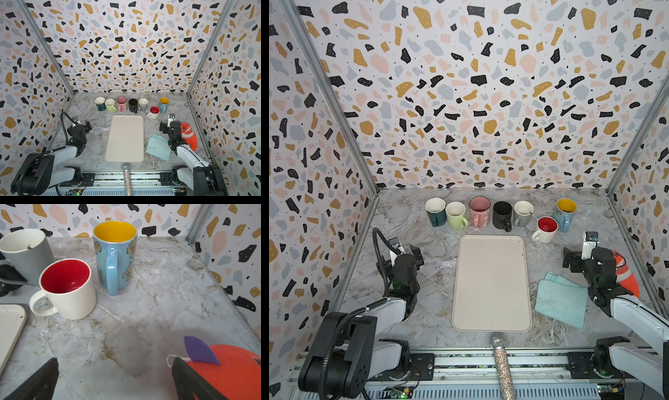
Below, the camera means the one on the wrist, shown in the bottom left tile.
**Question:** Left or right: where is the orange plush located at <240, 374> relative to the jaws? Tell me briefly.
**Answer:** With the gripper as reference, the orange plush located at <240, 374> sits to the right.

